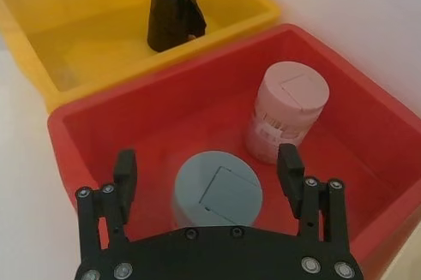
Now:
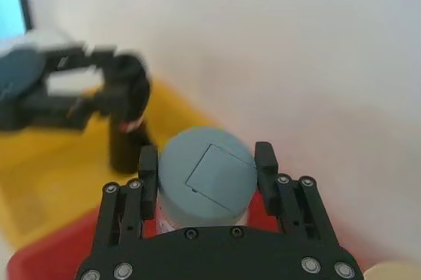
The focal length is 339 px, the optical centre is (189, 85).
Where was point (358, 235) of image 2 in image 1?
out of view
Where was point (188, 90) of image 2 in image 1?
out of view
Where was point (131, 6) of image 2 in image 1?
out of view
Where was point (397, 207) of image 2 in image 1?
out of view
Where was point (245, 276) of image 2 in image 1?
on the gripper
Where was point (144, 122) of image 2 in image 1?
out of view
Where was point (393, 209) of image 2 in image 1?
out of view
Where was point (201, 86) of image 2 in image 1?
out of view
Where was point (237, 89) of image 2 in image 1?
out of view
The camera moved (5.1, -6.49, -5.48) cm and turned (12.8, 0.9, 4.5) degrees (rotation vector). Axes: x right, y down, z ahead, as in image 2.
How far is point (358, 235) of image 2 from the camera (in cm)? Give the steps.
In image 1: out of view, so can't triangulate
Depth by eye ≈ 31.7 cm
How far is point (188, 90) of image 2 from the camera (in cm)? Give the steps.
In image 1: out of view, so can't triangulate
Depth by eye ≈ 46.1 cm
